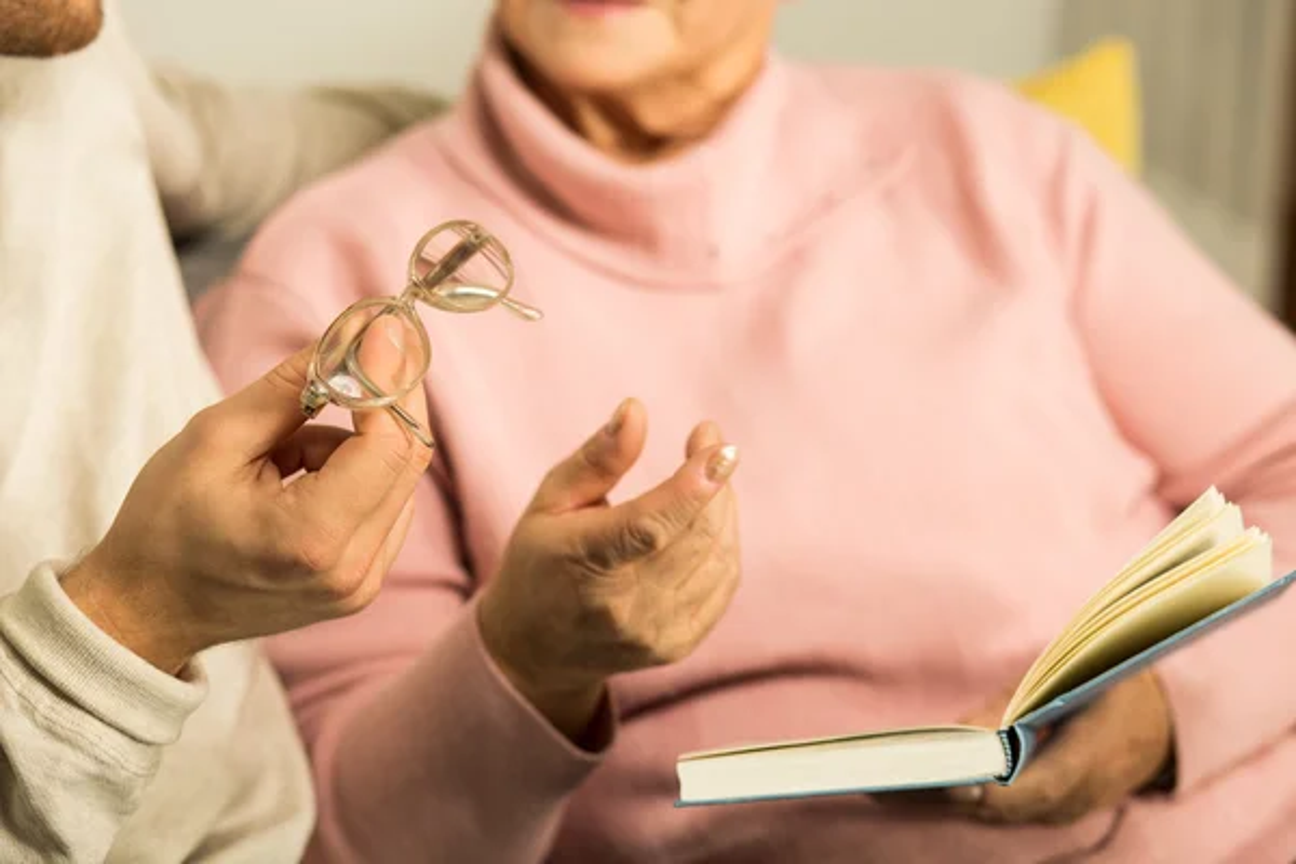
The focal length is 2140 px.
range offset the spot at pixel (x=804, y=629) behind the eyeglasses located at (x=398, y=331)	28.4 cm
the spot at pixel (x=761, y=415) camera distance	118.4 cm
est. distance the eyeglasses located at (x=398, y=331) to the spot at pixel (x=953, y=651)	42.9 cm
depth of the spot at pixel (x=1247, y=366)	125.6 cm
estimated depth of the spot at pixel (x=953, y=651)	116.5 cm
